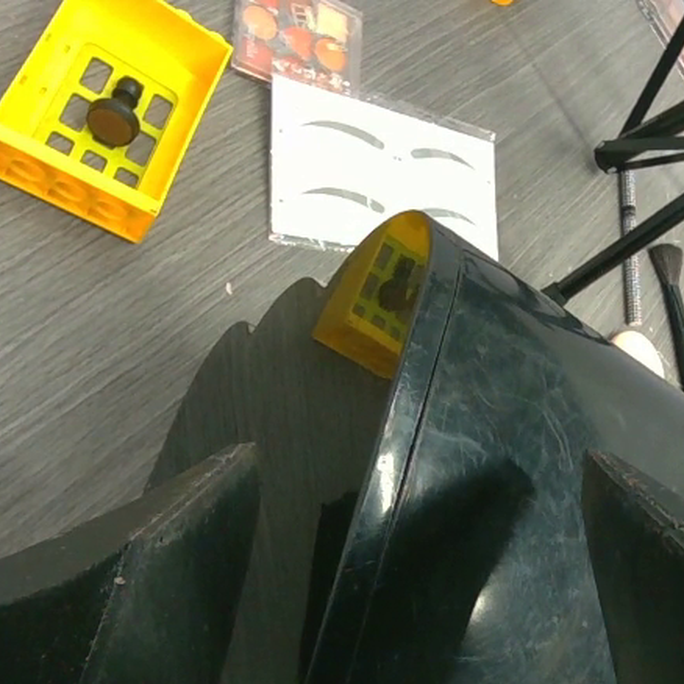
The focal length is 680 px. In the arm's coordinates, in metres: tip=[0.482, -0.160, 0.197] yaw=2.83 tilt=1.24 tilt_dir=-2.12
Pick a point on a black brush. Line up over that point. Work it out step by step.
Black brush: at (661, 264)
Where the gripper would land: (417, 459)
Error right in the picture ≈ 0.342 m
Error up in the picture ≈ 0.211 m
Picture right, in the arm's axes = (cos(yaw), sin(yaw)) = (cos(2.83), sin(2.83)) = (-0.952, 0.307)
Picture up, in the arm's axes = (-sin(yaw), cos(yaw)) = (-0.307, -0.952)
Move = error right * picture right + error up * picture up = 0.342 * (-0.952, 0.307) + 0.211 * (-0.307, -0.952) = (-0.390, -0.096) m
New position = tip + move = (0.482, -0.160) + (-0.390, -0.096) = (0.092, -0.256) m
Length of the move = sqrt((-0.390)^2 + (-0.096)^2) = 0.402 m
Lined up to begin with (within 0.02 m)? 0.402 >= 0.02, so no
